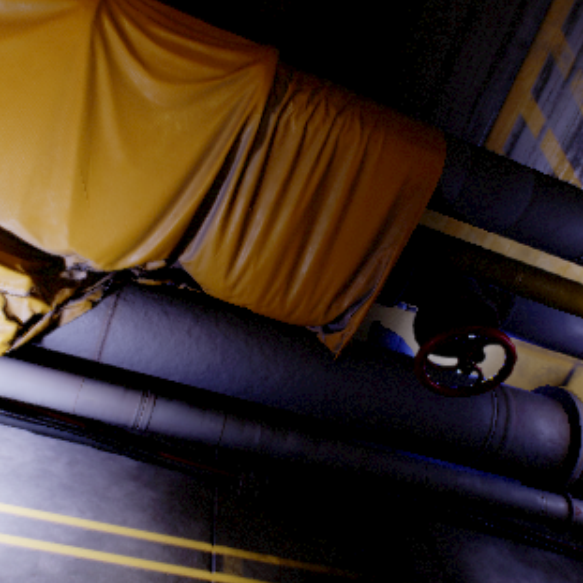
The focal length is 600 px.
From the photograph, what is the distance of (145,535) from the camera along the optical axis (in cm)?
317

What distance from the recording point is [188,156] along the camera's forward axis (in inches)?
141

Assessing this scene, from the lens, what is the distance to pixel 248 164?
3680 mm

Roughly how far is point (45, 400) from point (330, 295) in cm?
191

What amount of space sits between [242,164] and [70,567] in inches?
92.1

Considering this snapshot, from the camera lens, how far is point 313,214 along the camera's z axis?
3.87 metres

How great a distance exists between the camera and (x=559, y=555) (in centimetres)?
434

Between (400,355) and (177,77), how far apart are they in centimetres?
258

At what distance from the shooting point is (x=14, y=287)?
3.53 metres

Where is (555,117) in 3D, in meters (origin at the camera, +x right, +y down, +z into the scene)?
(2.22, -1.45, 4.99)

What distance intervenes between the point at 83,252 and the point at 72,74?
1.00 metres

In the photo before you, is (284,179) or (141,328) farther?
(141,328)

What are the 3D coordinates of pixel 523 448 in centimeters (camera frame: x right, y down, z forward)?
(185, 125, 465)

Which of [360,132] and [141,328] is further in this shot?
[141,328]

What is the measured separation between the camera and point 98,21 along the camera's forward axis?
3290 millimetres

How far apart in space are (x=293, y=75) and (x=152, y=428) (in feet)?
7.62

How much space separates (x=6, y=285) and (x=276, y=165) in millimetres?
1728

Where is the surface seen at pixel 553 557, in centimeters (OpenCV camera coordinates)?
(194, 196, 429)

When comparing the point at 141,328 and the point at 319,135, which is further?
the point at 141,328

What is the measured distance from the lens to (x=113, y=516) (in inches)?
127

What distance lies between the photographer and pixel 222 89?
350cm
